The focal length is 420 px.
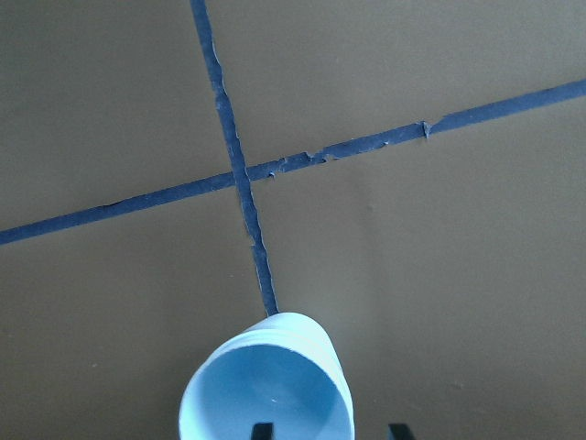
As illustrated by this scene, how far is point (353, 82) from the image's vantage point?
0.28 metres

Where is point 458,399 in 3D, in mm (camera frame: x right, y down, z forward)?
(105, 115, 269)

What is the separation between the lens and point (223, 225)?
28.7cm

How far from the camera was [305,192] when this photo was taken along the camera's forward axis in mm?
280

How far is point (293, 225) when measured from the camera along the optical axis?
0.924 ft

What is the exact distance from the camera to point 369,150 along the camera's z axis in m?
0.28

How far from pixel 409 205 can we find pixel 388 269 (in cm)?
4.3

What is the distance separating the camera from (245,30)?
0.28m

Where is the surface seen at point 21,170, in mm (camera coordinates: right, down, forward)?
(-197, -35, 305)

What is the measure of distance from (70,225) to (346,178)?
0.20 m

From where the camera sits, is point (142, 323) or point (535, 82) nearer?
point (535, 82)

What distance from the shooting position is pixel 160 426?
0.964ft

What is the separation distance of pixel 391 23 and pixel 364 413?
0.25 metres

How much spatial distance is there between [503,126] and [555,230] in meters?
0.07

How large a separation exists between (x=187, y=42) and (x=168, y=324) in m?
0.19

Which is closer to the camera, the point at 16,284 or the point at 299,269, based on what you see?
the point at 299,269

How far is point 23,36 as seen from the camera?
0.30 metres

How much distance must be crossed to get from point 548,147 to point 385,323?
15.0 cm

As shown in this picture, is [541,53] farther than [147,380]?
No

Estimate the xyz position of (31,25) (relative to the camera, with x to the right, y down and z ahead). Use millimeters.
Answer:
(-190, -140, 304)

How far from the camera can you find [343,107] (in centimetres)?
27.7
